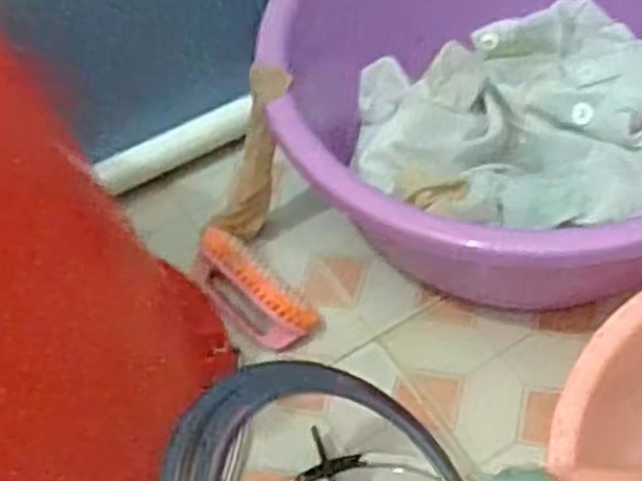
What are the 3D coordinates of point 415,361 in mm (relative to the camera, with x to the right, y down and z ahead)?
(83, 107, 721)

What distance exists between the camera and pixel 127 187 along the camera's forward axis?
859mm

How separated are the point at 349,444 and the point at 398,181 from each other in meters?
0.226

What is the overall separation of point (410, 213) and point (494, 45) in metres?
0.350

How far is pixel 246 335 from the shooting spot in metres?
0.750

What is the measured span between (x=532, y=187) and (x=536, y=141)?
3.72 inches

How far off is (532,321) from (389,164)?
187mm

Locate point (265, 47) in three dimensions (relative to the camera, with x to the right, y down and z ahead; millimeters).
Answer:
(-41, -155, 725)

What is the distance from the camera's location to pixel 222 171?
2.961 ft

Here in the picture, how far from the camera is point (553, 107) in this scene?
2.532ft

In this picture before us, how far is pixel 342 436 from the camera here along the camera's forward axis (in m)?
0.673

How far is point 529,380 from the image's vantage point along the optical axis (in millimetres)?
683

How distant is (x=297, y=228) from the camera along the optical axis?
82.8 cm

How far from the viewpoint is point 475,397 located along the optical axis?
0.688 m

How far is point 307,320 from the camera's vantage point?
75.2 cm

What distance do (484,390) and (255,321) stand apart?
0.219m

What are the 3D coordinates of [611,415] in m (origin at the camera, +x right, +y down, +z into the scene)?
(0.211, 0.127, 0.578)
